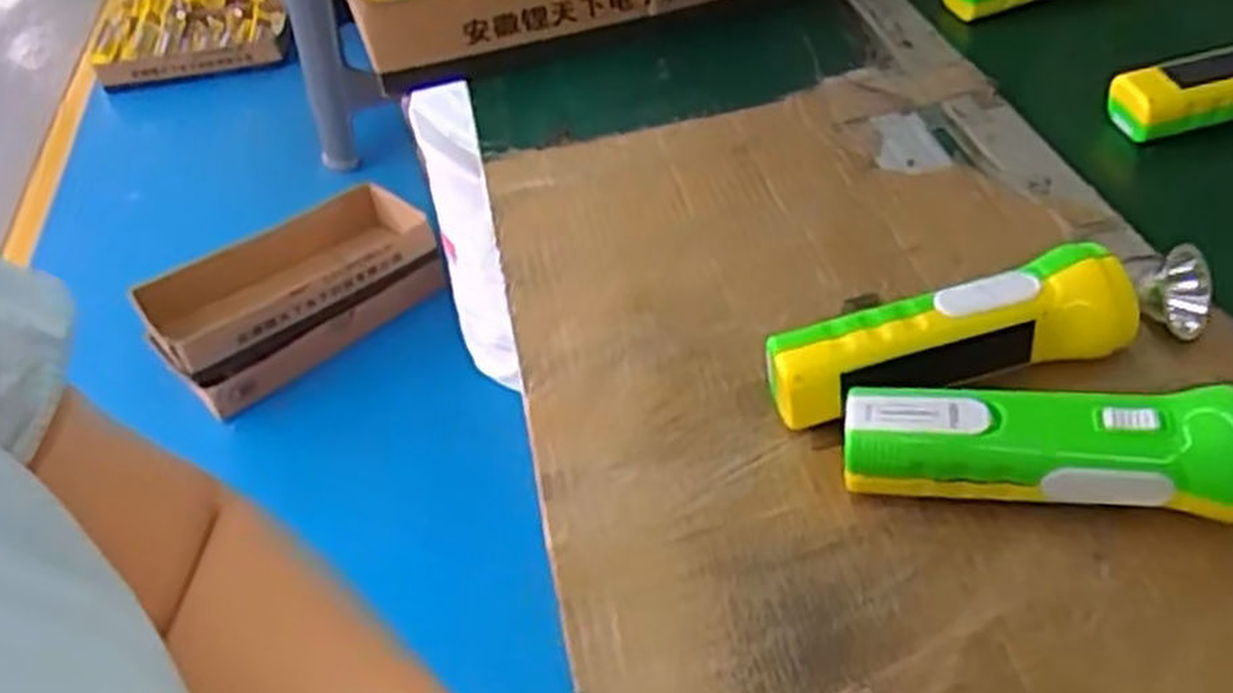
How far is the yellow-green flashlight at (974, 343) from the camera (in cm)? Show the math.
Endpoints: (772, 398), (1133, 285)
Actual size: about 17.5 cm
Apparent size = sqrt((1133 - 772)^2 + (398 - 285)^2) = 378 px
Focal length: about 1000 px
Distance from the camera = focal length * actual size / apparent size = 1000 * 17.5 / 378 = 46.3 cm
